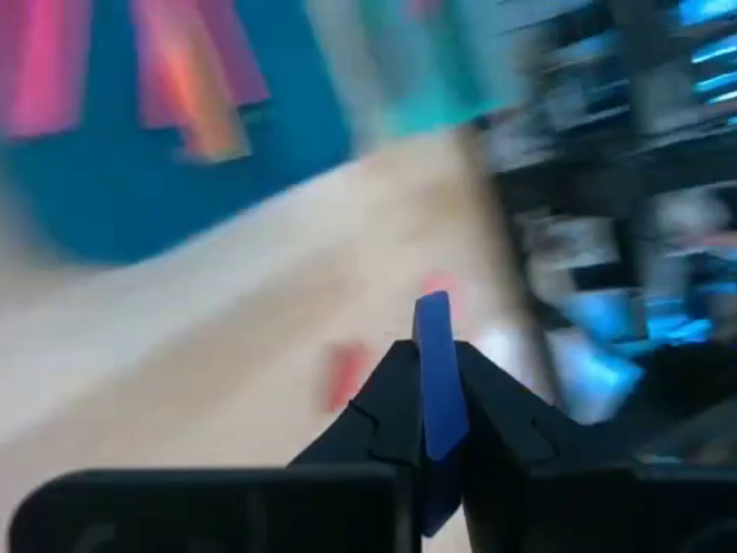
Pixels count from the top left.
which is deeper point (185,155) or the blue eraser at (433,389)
point (185,155)
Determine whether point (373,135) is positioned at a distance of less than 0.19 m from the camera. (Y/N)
N
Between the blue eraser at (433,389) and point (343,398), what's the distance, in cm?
about 29.8 cm
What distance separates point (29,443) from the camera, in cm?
about 21.4 cm
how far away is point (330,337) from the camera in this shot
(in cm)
about 36.9 cm
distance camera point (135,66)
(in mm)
about 269 mm
